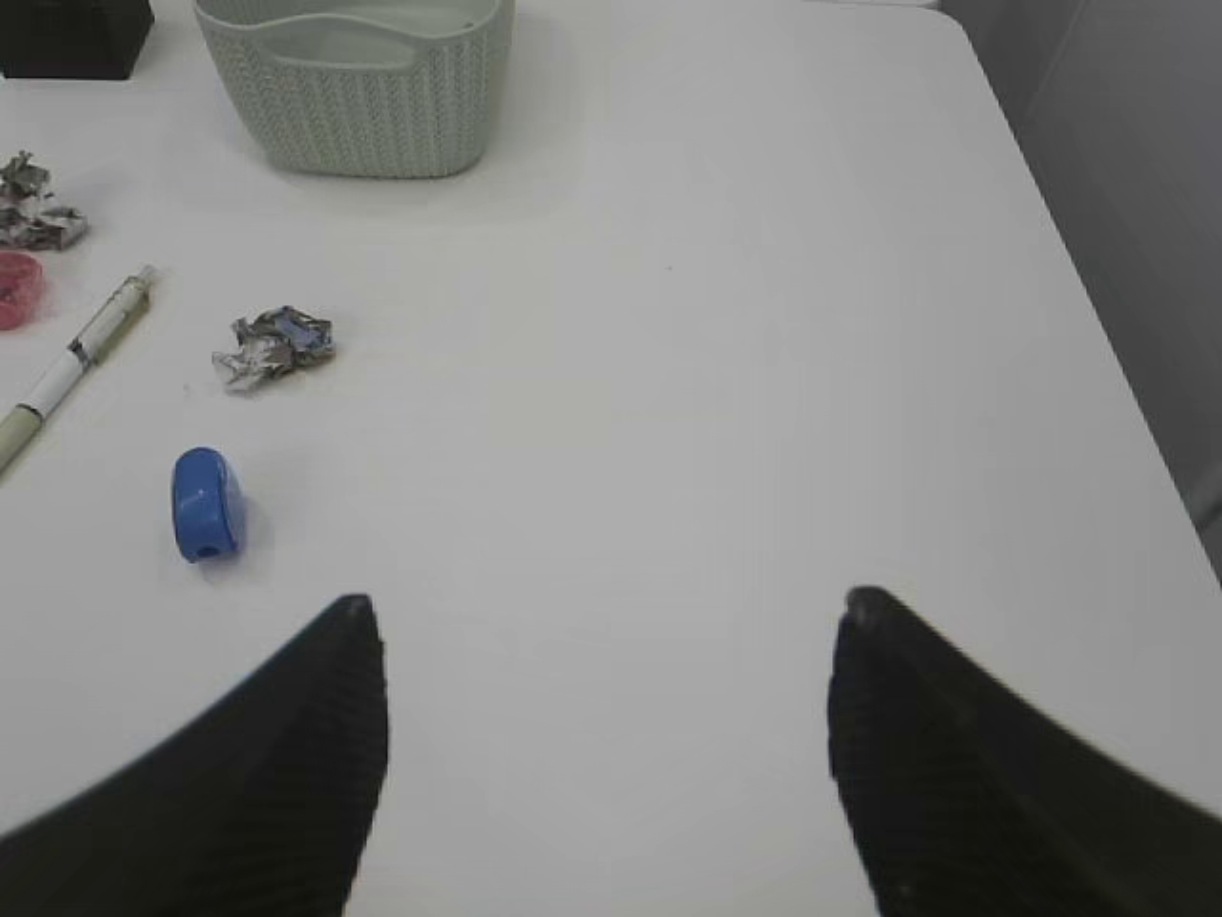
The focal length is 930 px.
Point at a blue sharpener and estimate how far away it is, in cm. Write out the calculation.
Location: (203, 505)
Endpoints: (209, 447), (209, 560)
Size in the image = 560 - 447 = 113 px
Real size ~ 4.3 cm
Distance = focal length * real size / size in the image = 930 * 4.3 / 113 = 35.4 cm
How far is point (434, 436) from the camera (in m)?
0.414
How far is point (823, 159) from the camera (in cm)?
55.8
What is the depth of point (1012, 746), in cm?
8.2
